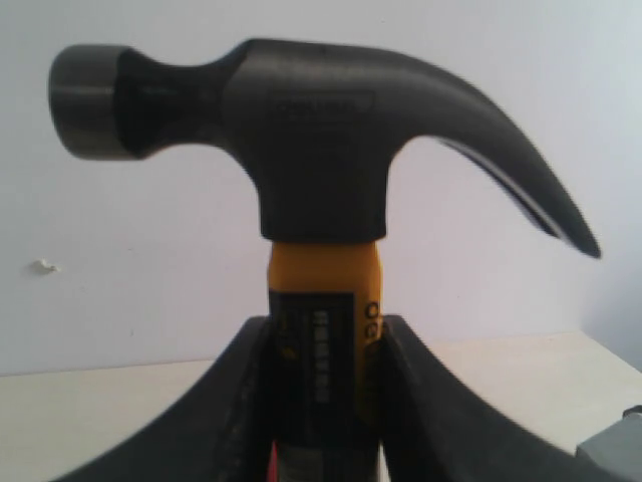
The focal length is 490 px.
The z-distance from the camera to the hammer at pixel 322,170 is 0.09 m.
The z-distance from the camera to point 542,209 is 0.10 m.
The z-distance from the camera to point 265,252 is 0.53 m.
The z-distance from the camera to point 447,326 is 0.65 m.
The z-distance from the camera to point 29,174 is 0.42 m.
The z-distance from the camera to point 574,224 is 0.10 m.
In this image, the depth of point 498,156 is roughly 0.09 m.
